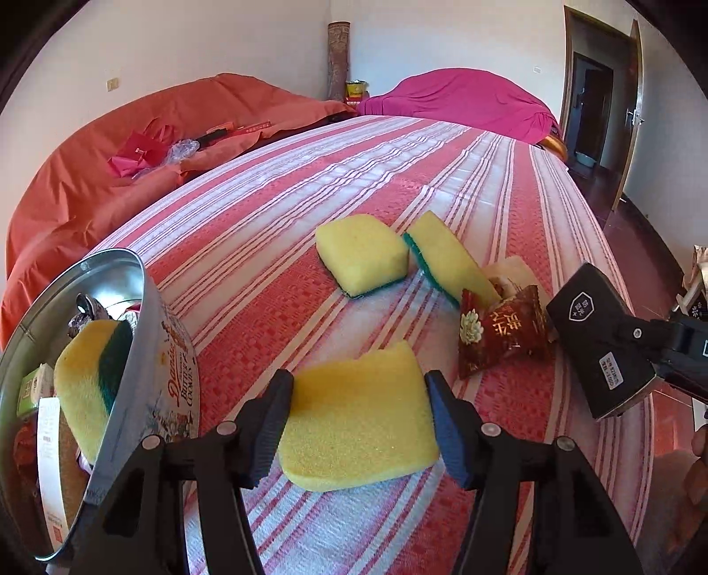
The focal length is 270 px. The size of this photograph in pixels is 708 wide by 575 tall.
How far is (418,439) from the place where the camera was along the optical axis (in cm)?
10.0

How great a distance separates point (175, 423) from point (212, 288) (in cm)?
13.7

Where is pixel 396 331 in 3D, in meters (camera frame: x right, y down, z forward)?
(0.026, 0.017, 0.178)

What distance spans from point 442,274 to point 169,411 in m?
0.168

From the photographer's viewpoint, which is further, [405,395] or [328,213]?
[328,213]

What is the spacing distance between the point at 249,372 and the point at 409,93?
8.014 feet

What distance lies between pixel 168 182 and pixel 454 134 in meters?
0.990

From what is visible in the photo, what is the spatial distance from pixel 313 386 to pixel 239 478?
5.7cm

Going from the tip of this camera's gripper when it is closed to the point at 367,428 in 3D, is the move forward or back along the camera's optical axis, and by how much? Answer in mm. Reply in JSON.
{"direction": "back", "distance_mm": 28}

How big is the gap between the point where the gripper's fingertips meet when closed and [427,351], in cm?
5.7

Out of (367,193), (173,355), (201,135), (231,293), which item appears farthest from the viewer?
(201,135)

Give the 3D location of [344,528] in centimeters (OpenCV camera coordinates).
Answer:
(-0.5, 10.5, 9.6)

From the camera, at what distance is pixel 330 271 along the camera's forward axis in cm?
20.8

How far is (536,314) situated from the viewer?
14.7cm

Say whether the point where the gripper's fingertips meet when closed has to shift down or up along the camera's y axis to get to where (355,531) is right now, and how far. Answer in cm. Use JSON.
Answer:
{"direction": "down", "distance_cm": 7.1}

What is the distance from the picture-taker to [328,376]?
115 mm

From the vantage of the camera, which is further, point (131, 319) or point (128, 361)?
point (131, 319)

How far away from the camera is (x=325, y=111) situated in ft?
4.453

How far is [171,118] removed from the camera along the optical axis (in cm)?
101.6

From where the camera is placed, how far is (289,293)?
20.7 centimetres

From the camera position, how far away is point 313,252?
243mm

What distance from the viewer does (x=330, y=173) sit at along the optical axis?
393 millimetres

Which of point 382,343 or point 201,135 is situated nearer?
point 382,343

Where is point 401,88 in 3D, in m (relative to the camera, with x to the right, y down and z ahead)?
(0.388, -1.888, 1.797)

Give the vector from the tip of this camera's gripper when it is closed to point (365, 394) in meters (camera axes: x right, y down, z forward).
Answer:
(0.004, 0.003, -0.020)

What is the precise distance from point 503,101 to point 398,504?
2296 mm

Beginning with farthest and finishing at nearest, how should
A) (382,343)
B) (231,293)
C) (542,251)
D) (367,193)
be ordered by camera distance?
1. (367,193)
2. (542,251)
3. (231,293)
4. (382,343)
